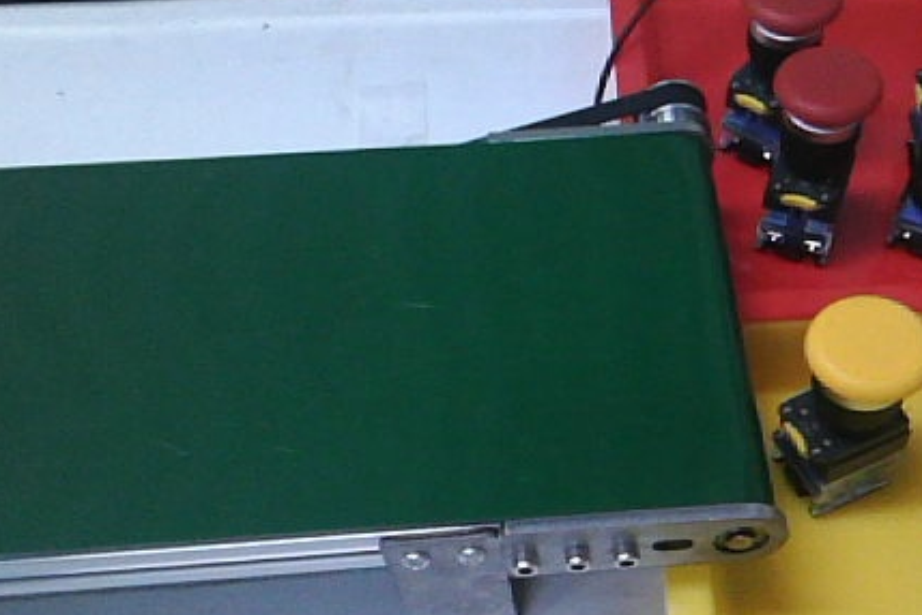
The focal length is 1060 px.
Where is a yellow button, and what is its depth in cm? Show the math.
Location: (871, 353)
Endpoints: (827, 307), (912, 393)
Size in the image = sqrt((912 - 827)^2 + (393 - 307)^2) = 121 px
Real size: about 3.6 cm
Depth = focal length * real size / size in the image = 1060 * 3.6 / 121 = 31.5 cm
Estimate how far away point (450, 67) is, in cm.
49.4
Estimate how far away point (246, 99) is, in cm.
48.3
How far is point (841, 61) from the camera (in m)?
0.378
